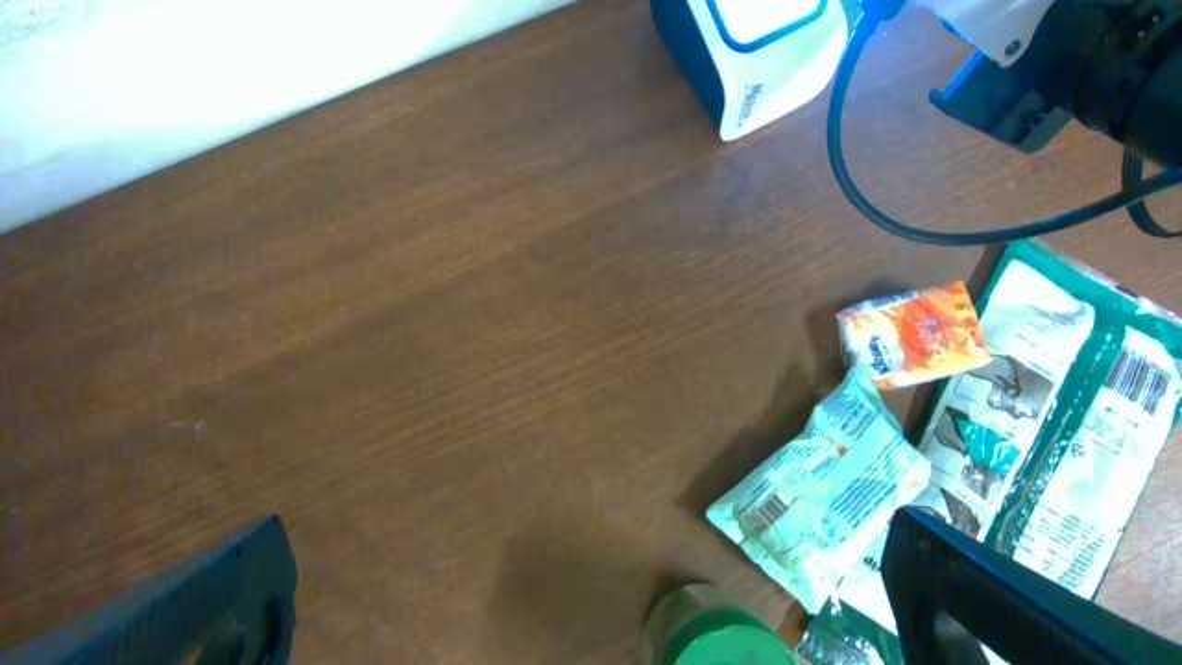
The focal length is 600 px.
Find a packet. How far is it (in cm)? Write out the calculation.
Pixel: (806, 510)
Edges: (757, 564), (896, 426)
Span in pixels = sqrt((896 - 757)^2 + (564 - 426)^2) = 196 px
Real span ≈ 11.1 cm
Distance from the camera = focal length * real span / span in pixels = 600 * 11.1 / 196 = 34.0 cm
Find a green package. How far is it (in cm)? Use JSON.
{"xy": [1048, 425], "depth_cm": 36.3}
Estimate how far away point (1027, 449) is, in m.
0.361
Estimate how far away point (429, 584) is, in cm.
35.5
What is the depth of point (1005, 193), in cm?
40.9
